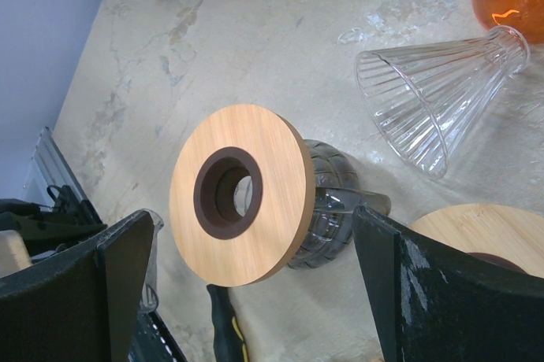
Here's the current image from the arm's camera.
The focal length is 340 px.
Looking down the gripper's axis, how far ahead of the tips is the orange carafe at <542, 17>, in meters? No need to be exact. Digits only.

0.12

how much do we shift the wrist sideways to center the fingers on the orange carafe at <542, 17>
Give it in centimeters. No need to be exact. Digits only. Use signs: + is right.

17

